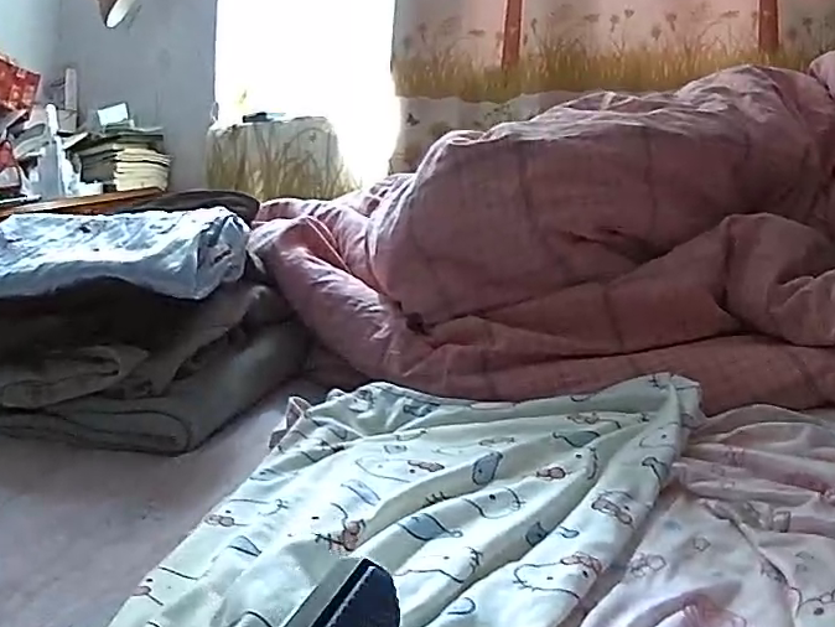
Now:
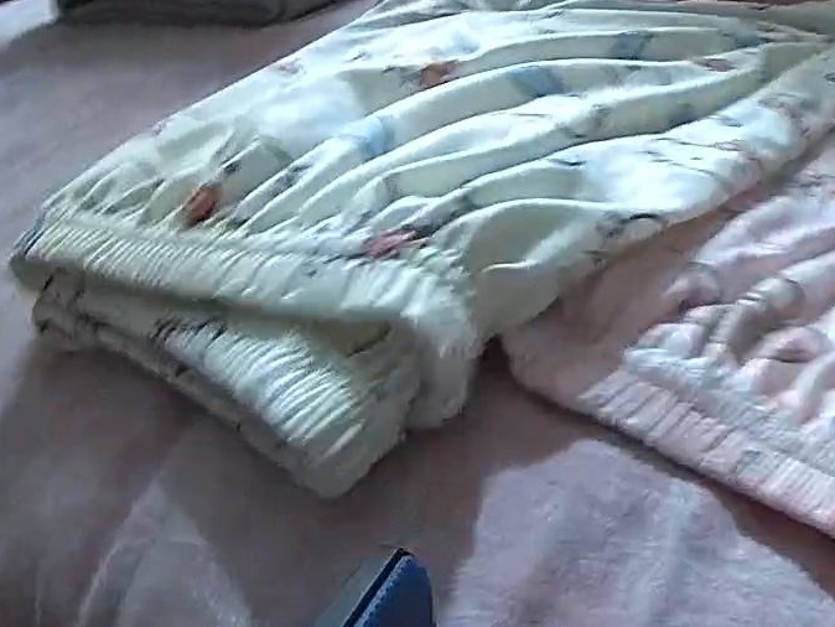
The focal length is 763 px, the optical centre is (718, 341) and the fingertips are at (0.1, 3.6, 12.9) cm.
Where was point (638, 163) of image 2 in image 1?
[510, 594]
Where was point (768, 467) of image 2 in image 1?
out of view
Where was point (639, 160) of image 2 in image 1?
[511, 591]
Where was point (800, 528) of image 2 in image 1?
out of view
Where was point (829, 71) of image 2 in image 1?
[644, 457]
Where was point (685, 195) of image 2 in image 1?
[546, 615]
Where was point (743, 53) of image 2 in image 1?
[574, 457]
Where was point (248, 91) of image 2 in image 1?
[202, 544]
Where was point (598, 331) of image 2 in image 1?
out of view
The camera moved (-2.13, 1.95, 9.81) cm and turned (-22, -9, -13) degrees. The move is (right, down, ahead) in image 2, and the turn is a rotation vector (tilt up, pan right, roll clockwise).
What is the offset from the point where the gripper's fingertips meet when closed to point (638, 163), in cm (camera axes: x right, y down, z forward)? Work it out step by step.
Same point in image 1: (510, 594)
Lens distortion: too large to triangulate
Estimated depth ≈ 20.4 cm
Right of the camera ≈ -2.2 cm
Down from the camera ≈ -4.9 cm
Offset = (right, down, depth) − fingertips = (-2.2, -4.9, 20.4) − (0.1, 3.6, 12.9) = (-2.3, -8.5, 7.5) cm
Is that point where the fingertips would close? no
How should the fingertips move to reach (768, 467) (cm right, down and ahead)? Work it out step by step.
Same point in image 1: out of view, so can't triangulate
Estimated depth ≈ 14.2 cm
Right of the camera = (x − centre x) × depth ÷ focal length = (768 − 718) × 14.2 ÷ 763 = 0.9 cm
Down from the camera = (y − centre y) × depth ÷ focal length = (467 − 341) × 14.2 ÷ 763 = 2.3 cm
Offset = (right, down, depth) − fingertips = (0.9, 2.3, 14.2) − (0.1, 3.6, 12.9) = (0.8, -1.3, 1.3) cm
Is that point where the fingertips would close? no
